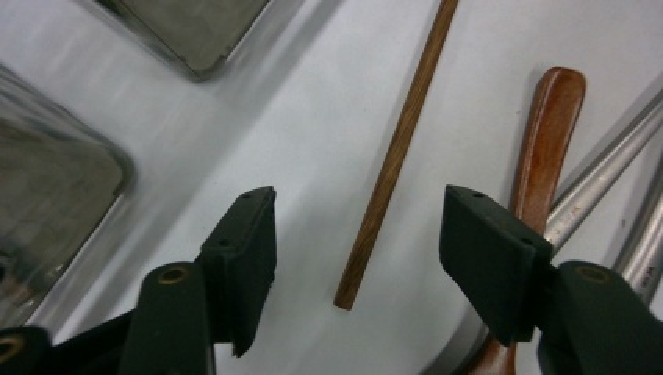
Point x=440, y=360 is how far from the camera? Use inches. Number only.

5.1

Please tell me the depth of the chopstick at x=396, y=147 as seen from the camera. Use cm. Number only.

13.0

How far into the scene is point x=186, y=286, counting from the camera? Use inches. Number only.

2.4

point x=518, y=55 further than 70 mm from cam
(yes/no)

Yes

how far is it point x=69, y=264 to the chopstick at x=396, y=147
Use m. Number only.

0.128

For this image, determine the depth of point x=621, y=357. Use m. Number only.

0.048

